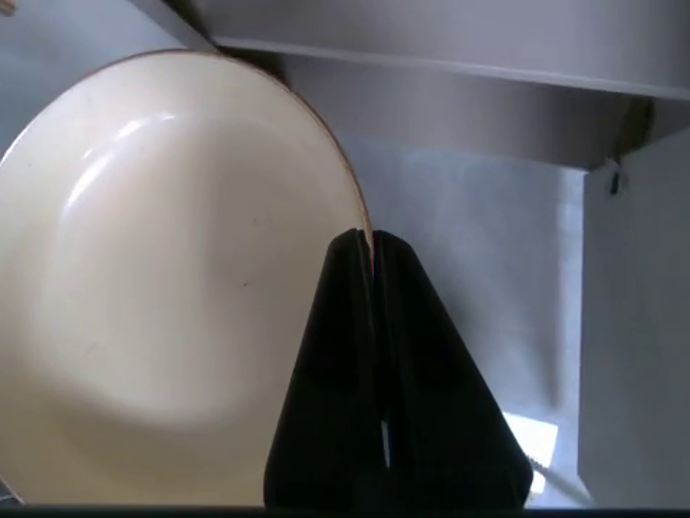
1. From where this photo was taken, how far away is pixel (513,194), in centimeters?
roughly 76 cm
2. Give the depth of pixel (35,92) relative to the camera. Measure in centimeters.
roughly 65 cm
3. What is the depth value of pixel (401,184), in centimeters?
roughly 79 cm
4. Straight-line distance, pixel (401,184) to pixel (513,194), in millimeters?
roughly 180 mm
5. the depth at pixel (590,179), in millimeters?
roughly 608 mm
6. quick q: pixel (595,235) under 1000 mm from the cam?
yes
